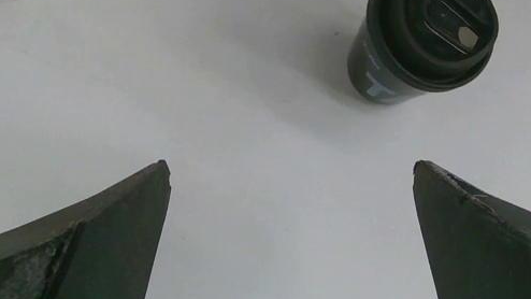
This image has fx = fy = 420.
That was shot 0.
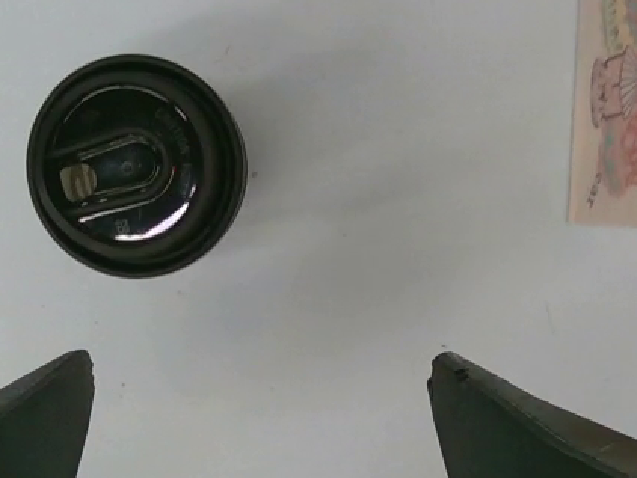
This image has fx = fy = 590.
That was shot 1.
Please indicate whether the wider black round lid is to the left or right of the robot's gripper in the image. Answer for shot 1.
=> Left.
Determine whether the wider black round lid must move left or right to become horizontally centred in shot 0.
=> Left.
